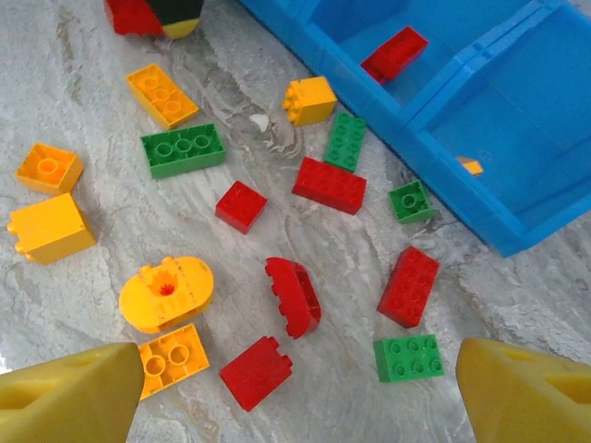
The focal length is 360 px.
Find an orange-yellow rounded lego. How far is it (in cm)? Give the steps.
Location: (167, 294)
Edges: (123, 314), (210, 270)
Apparent size = √((210 - 123)² + (314 - 270)²) = 97 px
Actual size ≈ 6.3 cm
Depth = focal length · actual size / apparent size = 360 · 6.3 / 97 = 23.4 cm
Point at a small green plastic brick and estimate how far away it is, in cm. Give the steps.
Location: (403, 359)
Edges: (377, 362), (439, 353)
Apparent size = √((439 - 377)² + (362 - 353)²) = 63 px
Actual size ≈ 5.1 cm
Depth = focal length · actual size / apparent size = 360 · 5.1 / 63 = 29.1 cm
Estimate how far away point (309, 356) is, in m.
0.282
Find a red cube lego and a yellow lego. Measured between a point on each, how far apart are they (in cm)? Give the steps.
Red cube lego: pixel (404, 297), depth ≈ 30.1 cm
Yellow lego: pixel (157, 92), depth ≈ 32.1 cm
Offset in the image plane ≈ 28.0 cm
Depth offset = 32.1 - 30.1 = 2.0 cm
Total distance = √(offset in the image plane² + depth offset²) = √(28.0² + 2.0²) = 28.1 cm
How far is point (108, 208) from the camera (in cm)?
29.0
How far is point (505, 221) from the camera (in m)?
0.312
